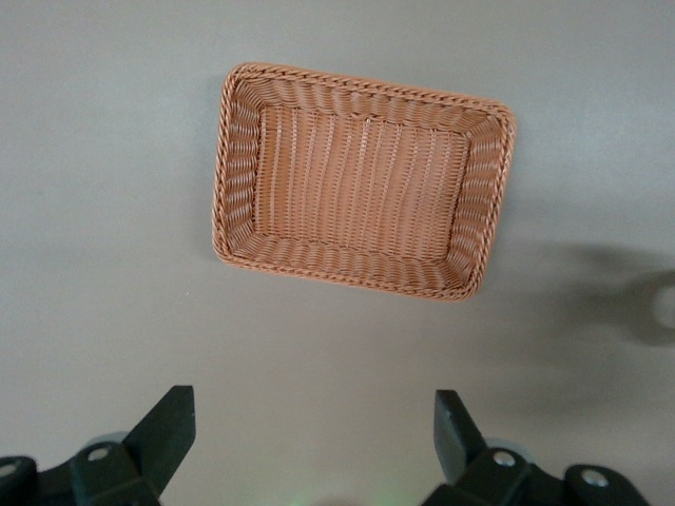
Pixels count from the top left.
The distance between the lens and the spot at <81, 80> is 52.8 centimetres.
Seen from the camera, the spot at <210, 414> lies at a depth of 64.0 centimetres.
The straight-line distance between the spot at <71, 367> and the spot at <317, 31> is 61.0 centimetres.
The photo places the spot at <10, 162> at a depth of 55.7 centimetres.
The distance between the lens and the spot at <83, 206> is 56.8 centimetres.
